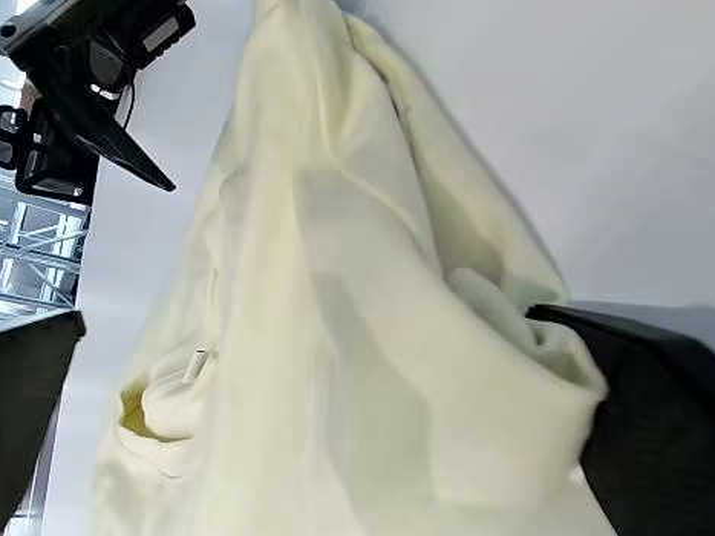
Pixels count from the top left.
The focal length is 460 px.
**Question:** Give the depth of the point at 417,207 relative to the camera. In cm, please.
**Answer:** about 10.4 cm

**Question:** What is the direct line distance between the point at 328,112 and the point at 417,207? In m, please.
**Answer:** about 0.046 m

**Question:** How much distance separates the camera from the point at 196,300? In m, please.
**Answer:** about 0.234 m

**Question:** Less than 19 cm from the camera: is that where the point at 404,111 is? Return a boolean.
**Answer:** true

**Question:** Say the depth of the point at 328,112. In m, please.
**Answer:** about 0.133 m

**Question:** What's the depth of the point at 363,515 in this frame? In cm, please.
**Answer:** about 9.0 cm

